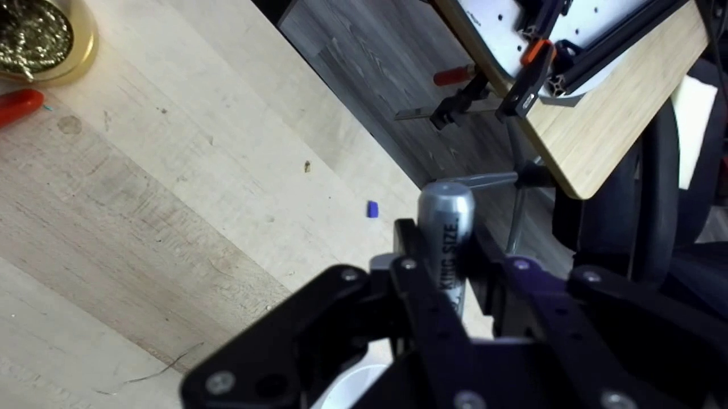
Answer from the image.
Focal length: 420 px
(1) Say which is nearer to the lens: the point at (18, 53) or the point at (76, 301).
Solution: Should be the point at (18, 53).
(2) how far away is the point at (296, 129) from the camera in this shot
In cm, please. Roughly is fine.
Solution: Its depth is about 32 cm.
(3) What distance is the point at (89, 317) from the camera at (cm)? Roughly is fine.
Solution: I'd say 27 cm.
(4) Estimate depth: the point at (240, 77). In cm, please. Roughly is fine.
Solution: Roughly 30 cm.
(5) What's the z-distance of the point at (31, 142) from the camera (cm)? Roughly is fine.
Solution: 25 cm, roughly.
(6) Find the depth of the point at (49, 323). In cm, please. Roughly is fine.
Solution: Approximately 27 cm.
